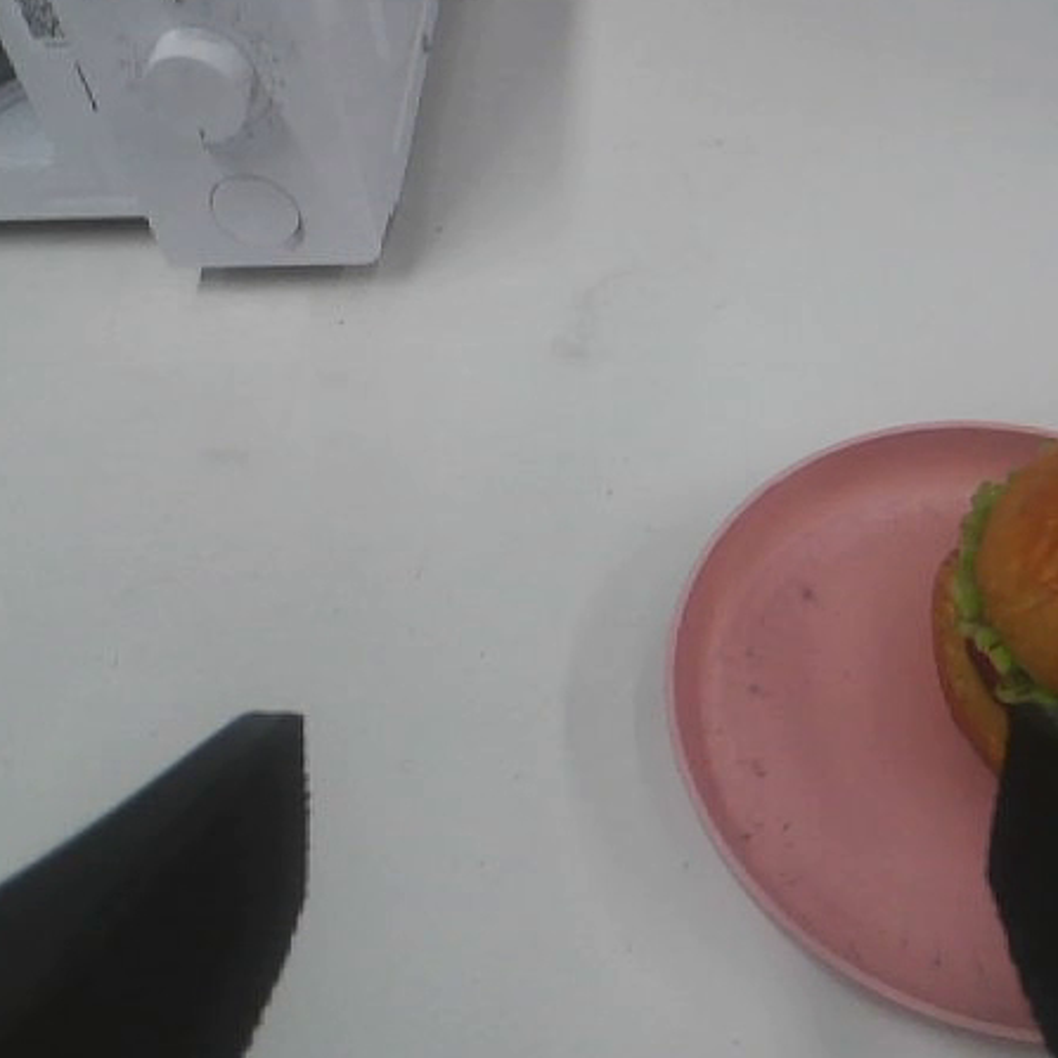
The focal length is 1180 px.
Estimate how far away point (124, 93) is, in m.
0.448
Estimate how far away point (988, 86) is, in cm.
60.5
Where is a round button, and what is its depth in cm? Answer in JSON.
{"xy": [254, 211], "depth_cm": 49.0}
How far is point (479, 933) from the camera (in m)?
0.346
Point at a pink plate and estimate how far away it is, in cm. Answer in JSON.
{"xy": [843, 794], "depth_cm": 36.1}
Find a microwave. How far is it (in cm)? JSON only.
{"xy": [228, 105], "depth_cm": 43.4}
